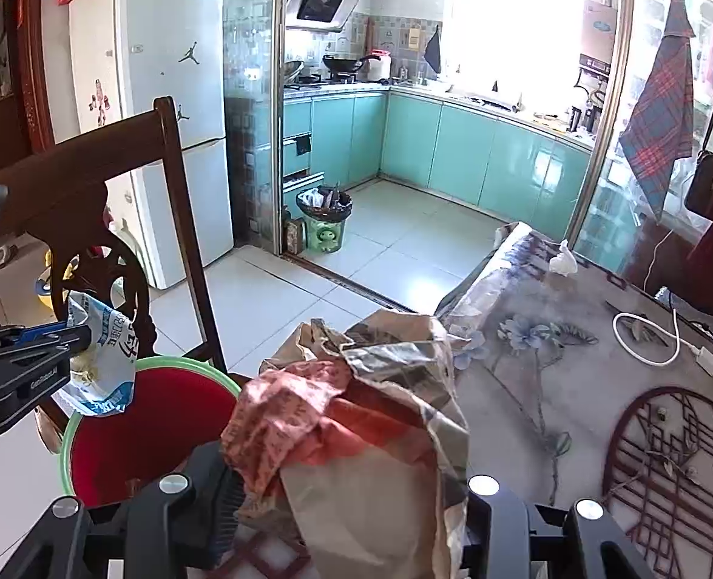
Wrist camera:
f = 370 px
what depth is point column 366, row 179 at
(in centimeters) 281.9 cm
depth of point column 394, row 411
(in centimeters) 8.0 cm
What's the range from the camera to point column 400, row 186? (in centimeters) 286.5 cm
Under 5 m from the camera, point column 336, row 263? yes
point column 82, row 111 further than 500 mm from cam yes
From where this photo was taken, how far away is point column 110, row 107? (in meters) 1.095 m
